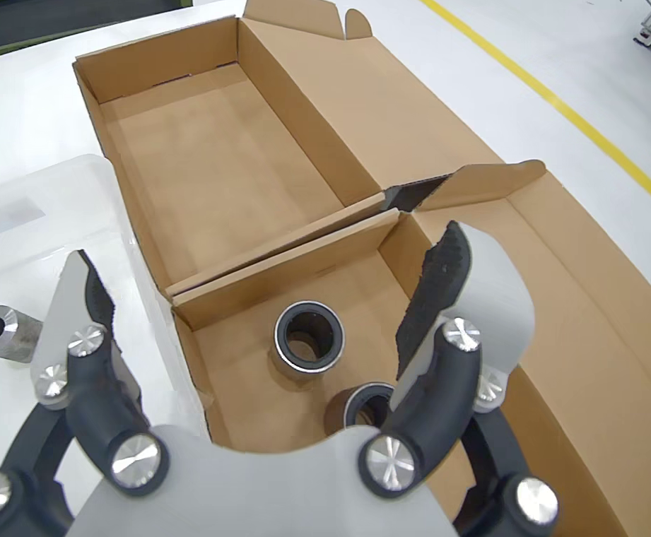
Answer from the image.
### Is the short hollow sleeve at (1, 335) or point (192, 37) the nearer one? Answer in JSON.
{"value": "short hollow sleeve at (1, 335)"}

### Is point (39, 239) or point (442, 71) the nearer one? Answer in JSON.
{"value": "point (39, 239)"}

### Is point (555, 106) or point (554, 5) the nearer one? Answer in JSON.
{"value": "point (555, 106)"}

### How far from point (16, 357) is the short hollow sleeve at (1, 335)? (in centimetres) Answer in JSON.
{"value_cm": 3.2}

